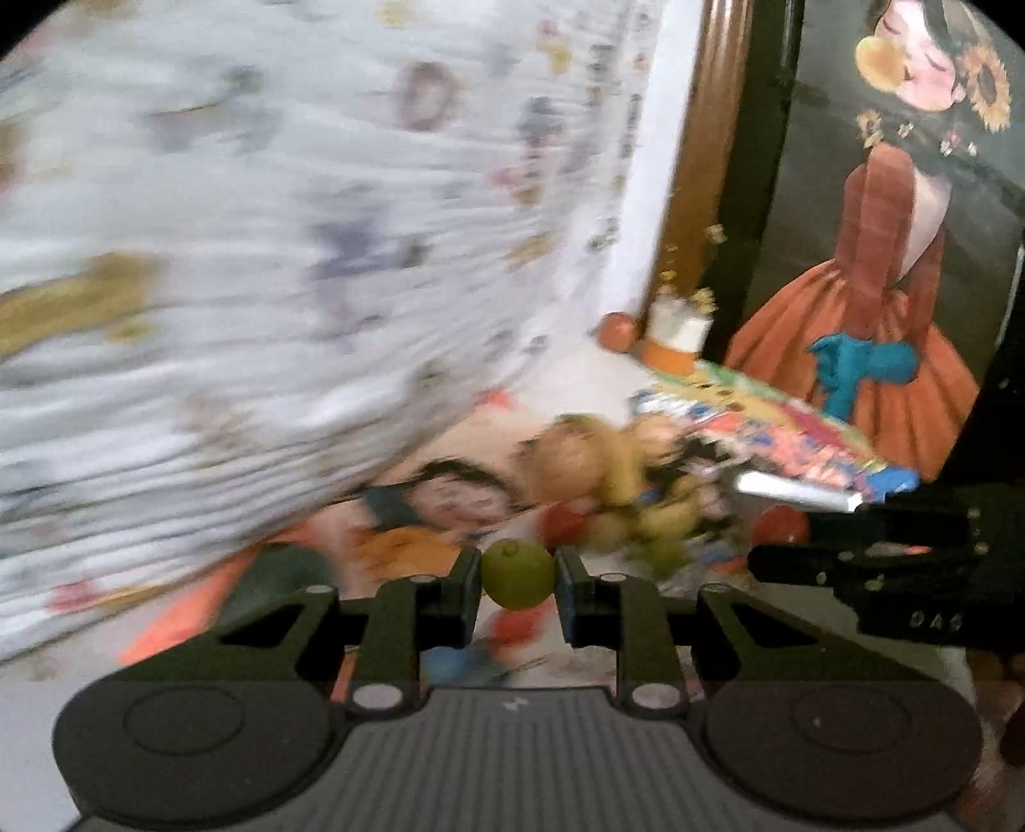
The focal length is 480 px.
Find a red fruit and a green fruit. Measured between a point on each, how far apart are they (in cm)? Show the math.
Red fruit: pixel (560, 524), depth ≈ 28.2 cm
Green fruit: pixel (517, 570), depth ≈ 14.2 cm
Difference across the image ≈ 2.8 cm
Depth difference = 28.2 − 14.2 = 14.0 cm
Straight-line distance = √(difference across the image² + depth difference²) = √(2.8² + 14.0²) = 14.3 cm
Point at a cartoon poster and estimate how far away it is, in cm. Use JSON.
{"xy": [881, 290], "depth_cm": 69.1}
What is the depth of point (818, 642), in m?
0.07
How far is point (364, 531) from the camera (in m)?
0.26
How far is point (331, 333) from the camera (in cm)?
18.3
